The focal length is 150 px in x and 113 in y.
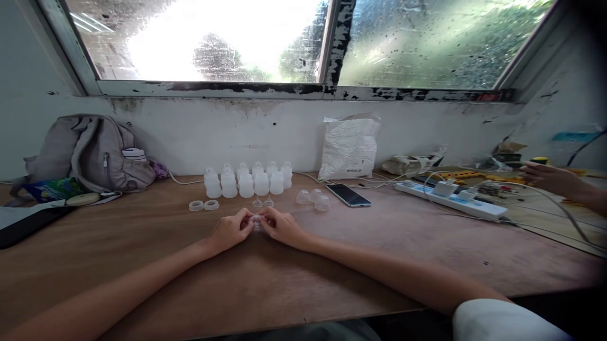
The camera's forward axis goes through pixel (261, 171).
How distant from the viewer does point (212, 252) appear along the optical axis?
278mm

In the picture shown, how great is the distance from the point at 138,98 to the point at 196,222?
2.022ft

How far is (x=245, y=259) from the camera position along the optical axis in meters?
0.29

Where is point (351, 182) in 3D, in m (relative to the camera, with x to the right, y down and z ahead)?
(0.378, 0.061, 0.634)

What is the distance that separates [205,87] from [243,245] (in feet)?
2.32

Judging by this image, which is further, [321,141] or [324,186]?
[321,141]

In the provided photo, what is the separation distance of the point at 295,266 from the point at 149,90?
2.776 ft

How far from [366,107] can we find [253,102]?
0.47m

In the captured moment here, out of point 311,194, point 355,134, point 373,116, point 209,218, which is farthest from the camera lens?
point 373,116

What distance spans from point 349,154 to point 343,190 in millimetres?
187

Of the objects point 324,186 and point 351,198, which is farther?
point 324,186

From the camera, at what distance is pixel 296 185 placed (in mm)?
605

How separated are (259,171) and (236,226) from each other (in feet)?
0.85

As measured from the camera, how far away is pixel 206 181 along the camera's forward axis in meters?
0.48

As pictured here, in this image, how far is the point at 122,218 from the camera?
40.9 centimetres

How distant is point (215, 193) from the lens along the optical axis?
509mm

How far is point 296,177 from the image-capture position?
2.223 ft

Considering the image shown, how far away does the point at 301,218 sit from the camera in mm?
406

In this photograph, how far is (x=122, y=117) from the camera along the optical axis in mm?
569

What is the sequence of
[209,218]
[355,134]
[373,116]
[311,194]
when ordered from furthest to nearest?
[373,116], [355,134], [311,194], [209,218]

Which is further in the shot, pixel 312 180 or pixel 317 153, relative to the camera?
pixel 317 153

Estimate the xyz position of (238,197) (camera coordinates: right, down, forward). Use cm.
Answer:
(-8.2, 12.3, 51.9)

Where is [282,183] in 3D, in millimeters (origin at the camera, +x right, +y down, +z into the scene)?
(70, 57, 518)
